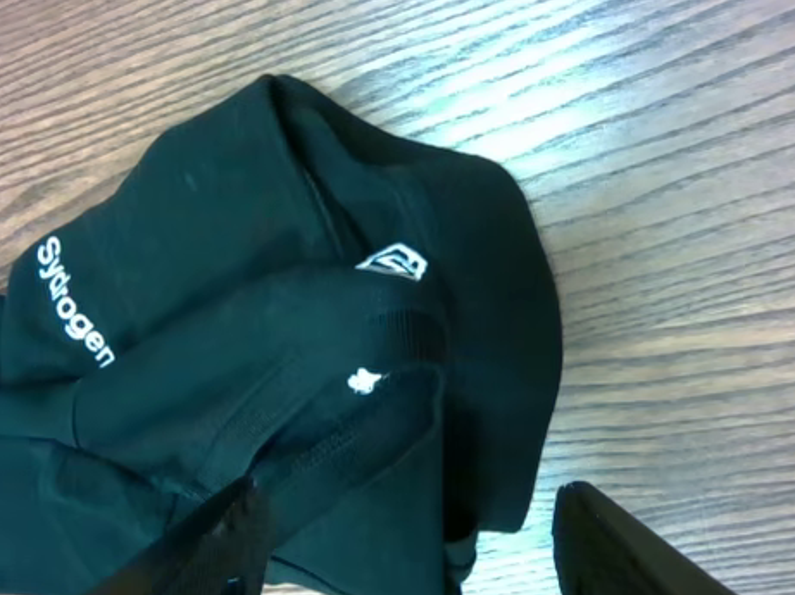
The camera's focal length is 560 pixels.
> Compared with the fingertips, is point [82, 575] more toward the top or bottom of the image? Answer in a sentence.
Point [82, 575] is closer to the bottom edge than the fingertips.
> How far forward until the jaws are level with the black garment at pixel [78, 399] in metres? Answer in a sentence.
The gripper's remaining advance to be level with the black garment at pixel [78, 399] is 0.122 m.
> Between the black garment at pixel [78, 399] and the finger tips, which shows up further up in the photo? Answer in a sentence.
In the photo, the black garment at pixel [78, 399] appears further up.
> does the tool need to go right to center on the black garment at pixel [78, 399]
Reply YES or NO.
NO
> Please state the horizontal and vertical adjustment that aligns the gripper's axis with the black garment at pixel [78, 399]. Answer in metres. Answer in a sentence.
To line the gripper up with the black garment at pixel [78, 399] in its own frame, it should move 0.139 m to the left and 0.061 m down.
